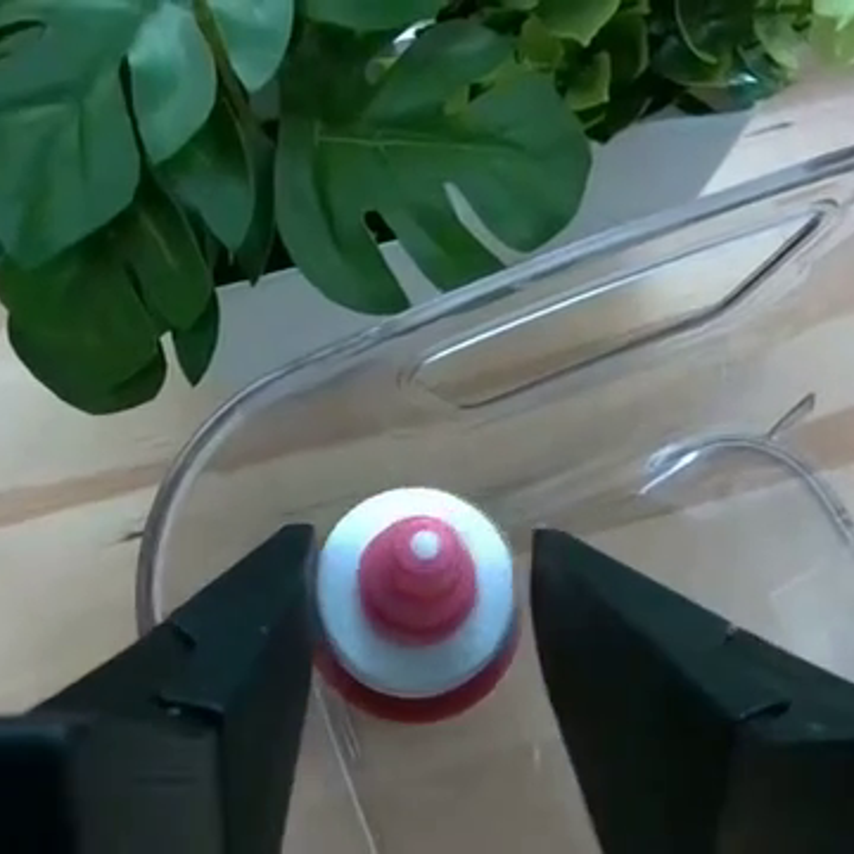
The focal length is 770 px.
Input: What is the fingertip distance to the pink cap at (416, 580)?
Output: about 0.6 inches
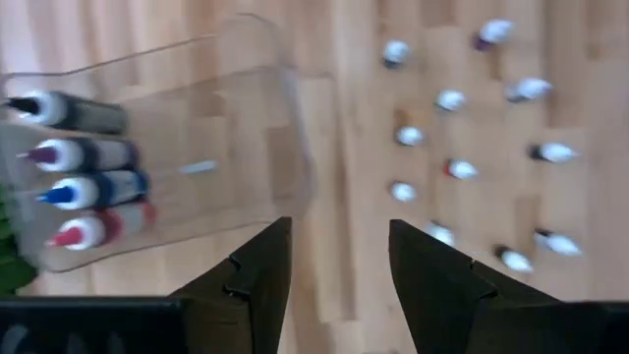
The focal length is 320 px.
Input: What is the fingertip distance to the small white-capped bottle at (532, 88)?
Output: about 11.8 inches
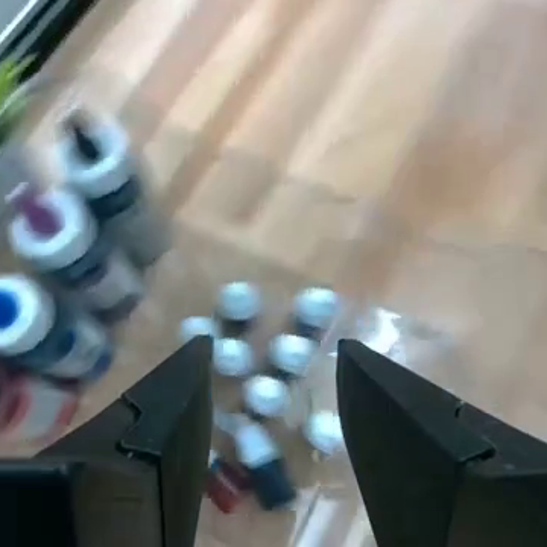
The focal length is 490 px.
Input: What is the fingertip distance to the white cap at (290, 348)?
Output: about 4.6 inches
